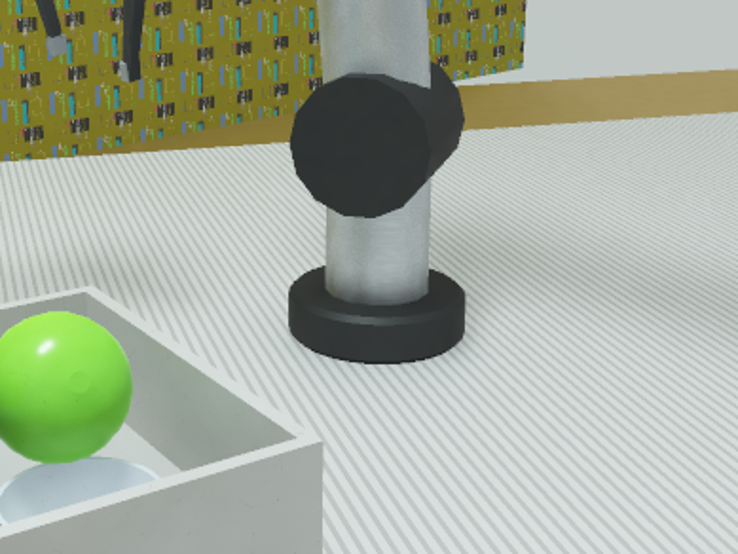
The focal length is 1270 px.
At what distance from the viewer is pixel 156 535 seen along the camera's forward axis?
1.884ft

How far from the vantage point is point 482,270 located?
1087mm

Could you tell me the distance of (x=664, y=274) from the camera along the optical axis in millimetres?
1089

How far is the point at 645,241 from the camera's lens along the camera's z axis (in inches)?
46.03

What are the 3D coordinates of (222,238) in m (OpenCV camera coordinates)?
(-0.133, -0.035, 1.154)

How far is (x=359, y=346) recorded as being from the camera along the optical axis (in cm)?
88.7

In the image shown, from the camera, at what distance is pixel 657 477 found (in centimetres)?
75.8

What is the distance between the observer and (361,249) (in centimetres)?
89.3

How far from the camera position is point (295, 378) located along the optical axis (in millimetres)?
868

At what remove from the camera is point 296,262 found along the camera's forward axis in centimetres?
109.4

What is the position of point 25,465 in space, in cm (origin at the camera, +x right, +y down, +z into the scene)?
(-20.1, 11.1, 73.2)

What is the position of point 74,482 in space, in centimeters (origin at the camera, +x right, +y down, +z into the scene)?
(-15.7, 11.1, 67.4)
